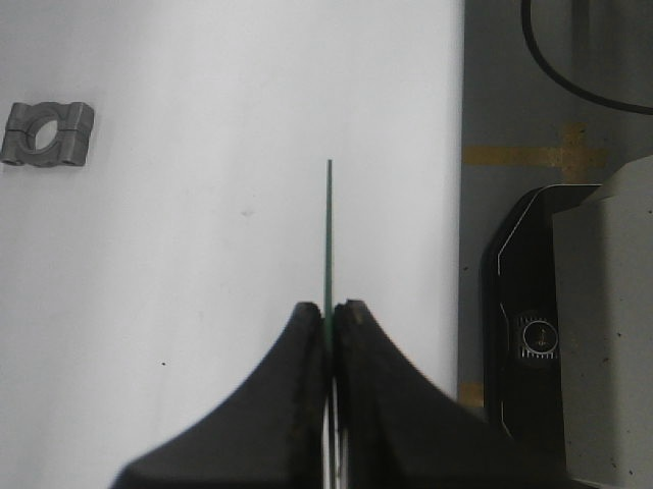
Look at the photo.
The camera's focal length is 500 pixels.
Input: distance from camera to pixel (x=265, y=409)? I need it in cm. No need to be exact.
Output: 7 centimeters
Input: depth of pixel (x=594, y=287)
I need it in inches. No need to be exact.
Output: 27 inches
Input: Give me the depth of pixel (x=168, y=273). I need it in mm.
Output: 272 millimeters
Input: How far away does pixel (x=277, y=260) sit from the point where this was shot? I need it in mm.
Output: 262 millimeters
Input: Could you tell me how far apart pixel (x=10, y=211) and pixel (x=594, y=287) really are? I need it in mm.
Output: 671 millimeters
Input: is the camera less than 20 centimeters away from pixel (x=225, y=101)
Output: no
